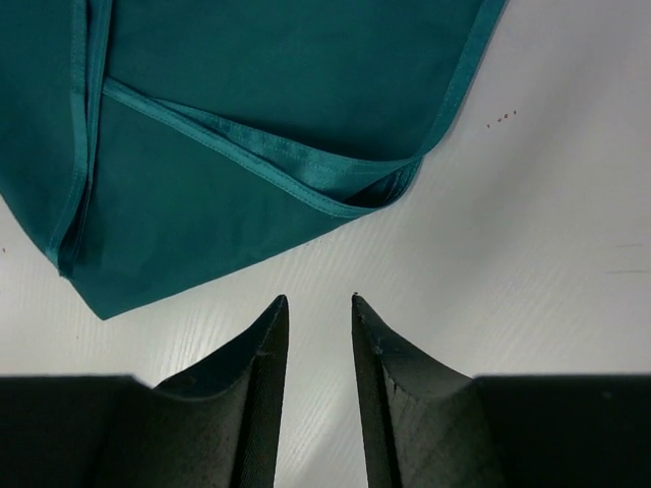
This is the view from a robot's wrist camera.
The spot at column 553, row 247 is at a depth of 20 centimetres.
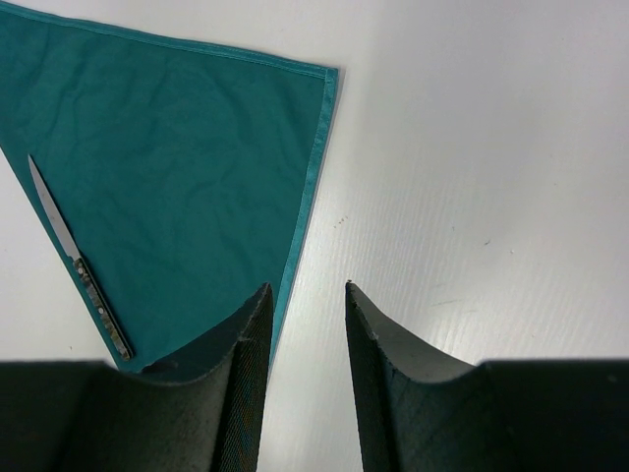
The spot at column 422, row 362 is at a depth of 8 centimetres.
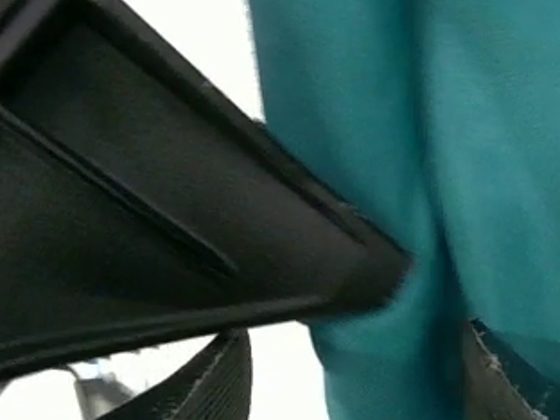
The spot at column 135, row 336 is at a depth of 12 centimetres.
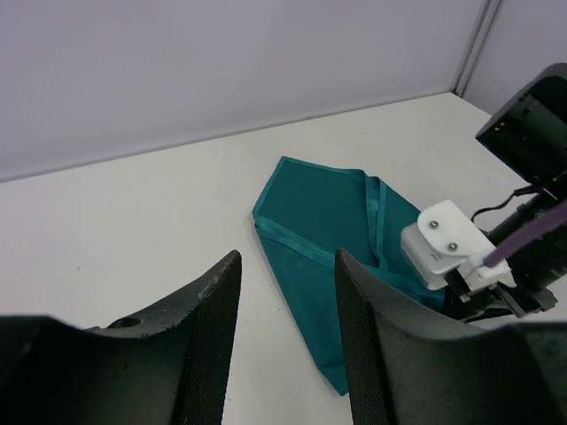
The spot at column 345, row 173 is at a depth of 54 centimetres.
